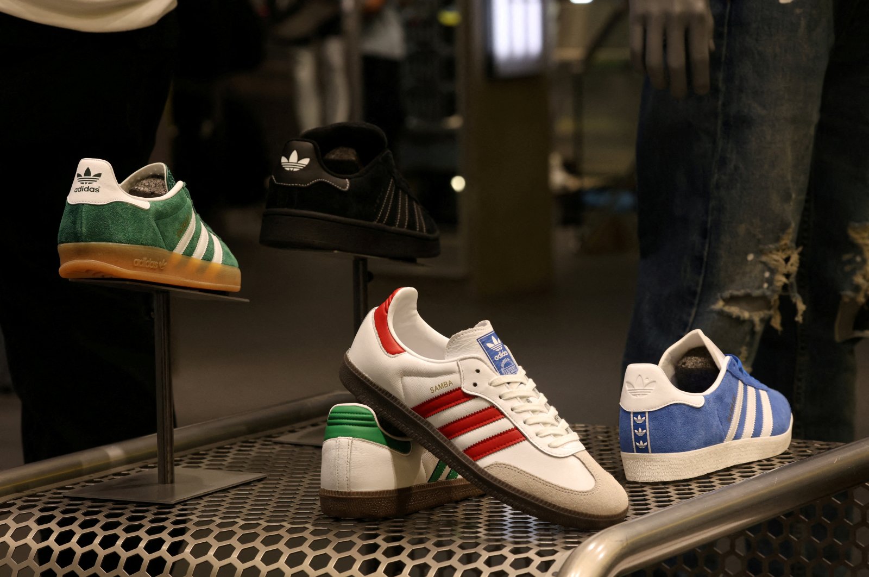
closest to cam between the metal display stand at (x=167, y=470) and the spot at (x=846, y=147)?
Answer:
The metal display stand at (x=167, y=470)
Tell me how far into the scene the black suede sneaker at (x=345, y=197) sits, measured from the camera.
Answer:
1.72m
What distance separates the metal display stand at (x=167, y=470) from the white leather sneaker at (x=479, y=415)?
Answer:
0.35m
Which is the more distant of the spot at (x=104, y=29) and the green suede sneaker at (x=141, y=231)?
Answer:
The spot at (x=104, y=29)
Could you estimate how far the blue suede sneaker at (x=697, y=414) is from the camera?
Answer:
1.54m
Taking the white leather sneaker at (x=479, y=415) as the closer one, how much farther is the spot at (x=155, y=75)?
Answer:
0.42m
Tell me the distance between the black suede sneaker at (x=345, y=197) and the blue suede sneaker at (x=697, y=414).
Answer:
0.46m
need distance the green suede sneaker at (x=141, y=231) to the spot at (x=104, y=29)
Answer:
0.37m
